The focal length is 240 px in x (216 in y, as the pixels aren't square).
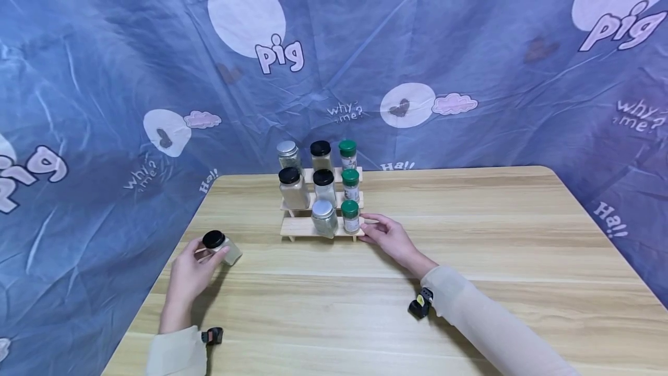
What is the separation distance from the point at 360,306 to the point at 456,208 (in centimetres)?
35.7

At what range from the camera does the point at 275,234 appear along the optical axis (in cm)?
61.6

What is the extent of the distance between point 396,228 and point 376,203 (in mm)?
146

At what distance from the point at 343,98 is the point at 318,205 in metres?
0.289

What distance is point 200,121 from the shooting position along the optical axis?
0.619m

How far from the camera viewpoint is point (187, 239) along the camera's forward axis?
635mm

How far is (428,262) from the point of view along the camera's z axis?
1.469 feet

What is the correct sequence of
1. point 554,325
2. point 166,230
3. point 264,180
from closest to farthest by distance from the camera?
point 554,325, point 166,230, point 264,180

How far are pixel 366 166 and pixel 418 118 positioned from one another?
21.1 cm

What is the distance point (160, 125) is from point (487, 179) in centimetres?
85.1

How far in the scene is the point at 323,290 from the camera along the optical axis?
1.677ft

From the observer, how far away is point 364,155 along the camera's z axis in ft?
2.332

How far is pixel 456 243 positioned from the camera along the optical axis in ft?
1.792

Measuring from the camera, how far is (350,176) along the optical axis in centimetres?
50.6

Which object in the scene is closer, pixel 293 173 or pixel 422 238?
pixel 293 173

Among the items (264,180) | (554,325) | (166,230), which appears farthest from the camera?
(264,180)

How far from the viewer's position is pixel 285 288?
521mm

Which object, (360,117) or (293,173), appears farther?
(360,117)

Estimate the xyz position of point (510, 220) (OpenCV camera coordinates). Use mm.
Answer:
(429, 85, 570)

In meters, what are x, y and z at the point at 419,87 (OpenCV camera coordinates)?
(0.202, -0.249, 0.538)

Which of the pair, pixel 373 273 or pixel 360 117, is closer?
pixel 373 273

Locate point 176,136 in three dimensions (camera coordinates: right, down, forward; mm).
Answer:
(-385, -145, 612)

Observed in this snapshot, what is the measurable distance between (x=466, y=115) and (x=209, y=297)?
2.438ft
